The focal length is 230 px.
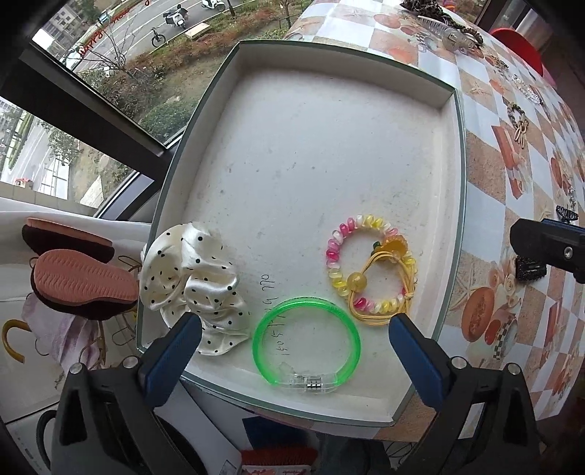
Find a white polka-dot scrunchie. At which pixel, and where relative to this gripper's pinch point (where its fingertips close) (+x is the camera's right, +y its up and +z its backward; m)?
[190, 277], offset (-0.063, 0.018, 0.005)

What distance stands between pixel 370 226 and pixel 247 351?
0.134 m

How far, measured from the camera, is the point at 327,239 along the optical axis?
163mm

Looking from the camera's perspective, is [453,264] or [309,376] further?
[309,376]

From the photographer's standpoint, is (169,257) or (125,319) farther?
(125,319)

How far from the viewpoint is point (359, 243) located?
160 mm

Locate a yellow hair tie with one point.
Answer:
(387, 288)

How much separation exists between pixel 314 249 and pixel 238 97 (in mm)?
163

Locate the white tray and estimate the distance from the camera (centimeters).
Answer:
[458,182], 13.4 centimeters

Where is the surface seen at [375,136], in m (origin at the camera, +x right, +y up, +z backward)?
(0.069, 0.096, -0.166)

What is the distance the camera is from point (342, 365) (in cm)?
15.8

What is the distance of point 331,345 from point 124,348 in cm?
77.3

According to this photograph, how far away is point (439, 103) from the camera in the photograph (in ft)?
0.512

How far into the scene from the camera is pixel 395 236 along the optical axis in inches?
5.86

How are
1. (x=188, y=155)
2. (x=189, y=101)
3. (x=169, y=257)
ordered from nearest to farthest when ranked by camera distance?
(x=169, y=257) < (x=188, y=155) < (x=189, y=101)

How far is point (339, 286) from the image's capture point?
15.4 cm

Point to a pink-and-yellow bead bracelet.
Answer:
(350, 234)

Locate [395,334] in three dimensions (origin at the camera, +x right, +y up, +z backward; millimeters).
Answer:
(47, -40, -93)

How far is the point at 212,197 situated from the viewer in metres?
0.172

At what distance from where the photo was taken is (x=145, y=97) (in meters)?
1.256

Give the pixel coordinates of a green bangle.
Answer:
(353,344)
